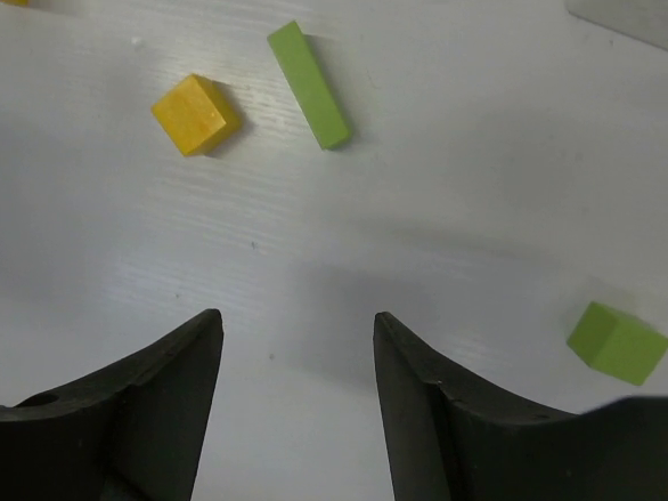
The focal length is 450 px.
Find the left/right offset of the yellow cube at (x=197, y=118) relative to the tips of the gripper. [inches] 1.7 inches to the left
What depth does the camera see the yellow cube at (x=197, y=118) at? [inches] 7.4 inches
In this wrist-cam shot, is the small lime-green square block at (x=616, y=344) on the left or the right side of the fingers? Right
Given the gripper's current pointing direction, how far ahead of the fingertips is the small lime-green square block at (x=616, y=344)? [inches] 0.7 inches
